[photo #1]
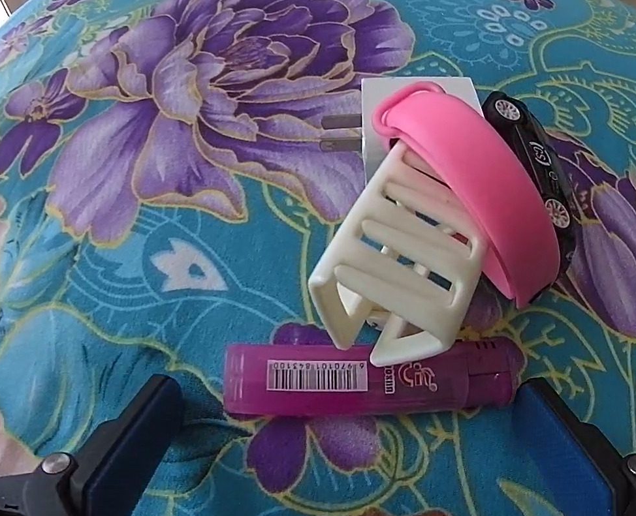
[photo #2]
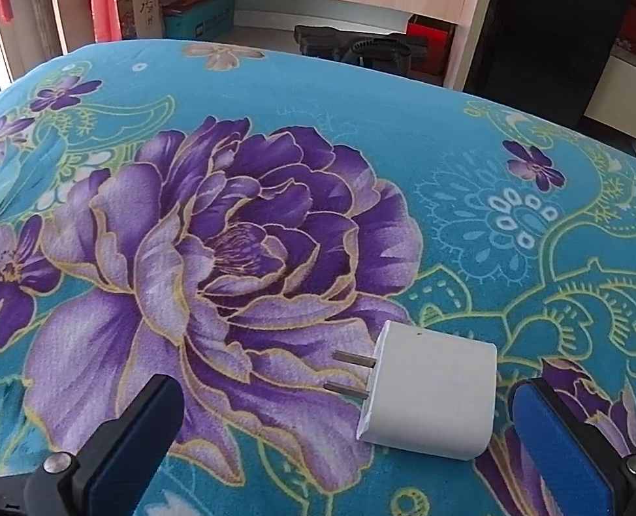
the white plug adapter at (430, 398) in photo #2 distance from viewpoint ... 0.117 m
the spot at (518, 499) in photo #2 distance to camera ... 0.116 m
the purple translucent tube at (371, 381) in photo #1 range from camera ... 0.102 m
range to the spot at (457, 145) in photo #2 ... 0.235 m
